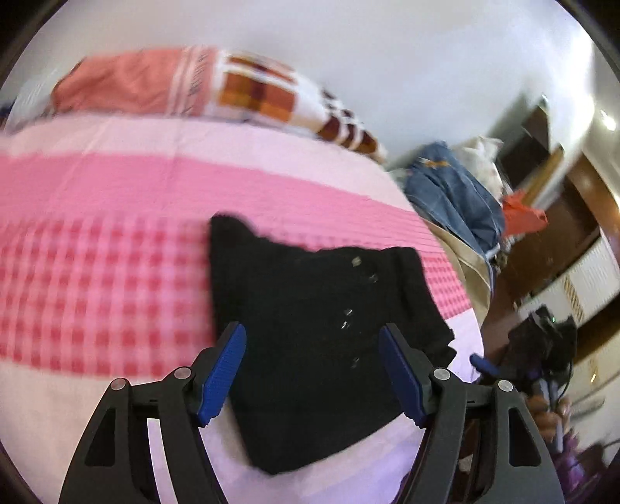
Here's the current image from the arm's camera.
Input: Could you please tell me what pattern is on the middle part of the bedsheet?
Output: Pink checks
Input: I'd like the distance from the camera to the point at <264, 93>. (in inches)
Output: 15.2
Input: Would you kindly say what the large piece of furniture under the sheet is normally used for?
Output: Sleeping or resting
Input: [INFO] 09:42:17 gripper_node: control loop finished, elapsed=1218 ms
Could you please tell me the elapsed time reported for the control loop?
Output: 1218 ms
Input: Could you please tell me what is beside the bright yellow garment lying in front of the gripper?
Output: The garment in front of the gripper is black, not yellow, and it lies on a bedsheet.
